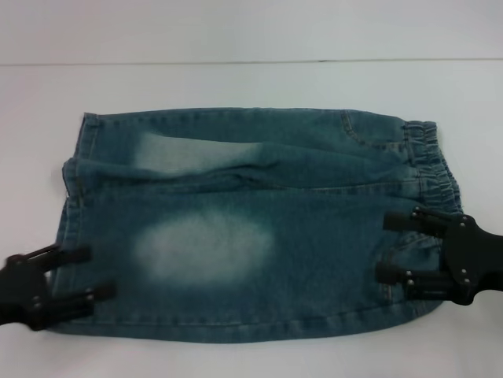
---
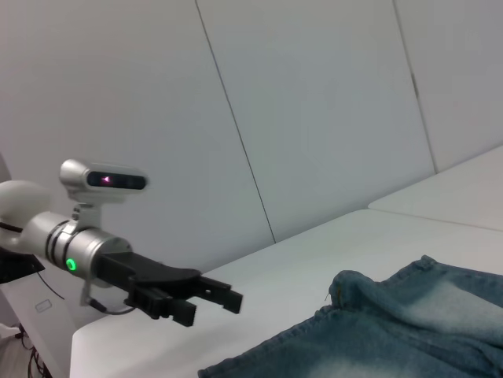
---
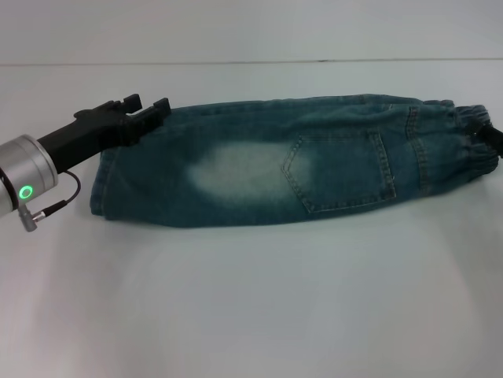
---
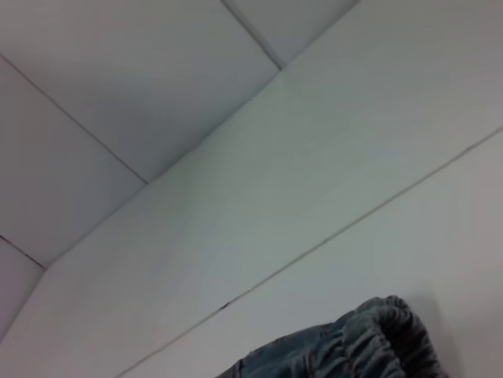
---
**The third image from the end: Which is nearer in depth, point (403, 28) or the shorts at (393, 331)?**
shorts at (393, 331)

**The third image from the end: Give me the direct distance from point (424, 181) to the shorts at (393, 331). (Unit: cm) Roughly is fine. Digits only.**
62

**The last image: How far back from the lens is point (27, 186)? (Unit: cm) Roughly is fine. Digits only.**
103

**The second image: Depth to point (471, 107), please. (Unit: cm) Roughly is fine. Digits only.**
104

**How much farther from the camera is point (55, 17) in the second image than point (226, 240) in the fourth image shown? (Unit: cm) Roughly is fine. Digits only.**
25

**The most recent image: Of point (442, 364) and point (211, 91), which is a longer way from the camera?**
point (211, 91)

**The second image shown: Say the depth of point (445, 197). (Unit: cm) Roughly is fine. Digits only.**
86

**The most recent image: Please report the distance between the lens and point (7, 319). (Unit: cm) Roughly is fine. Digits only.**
103

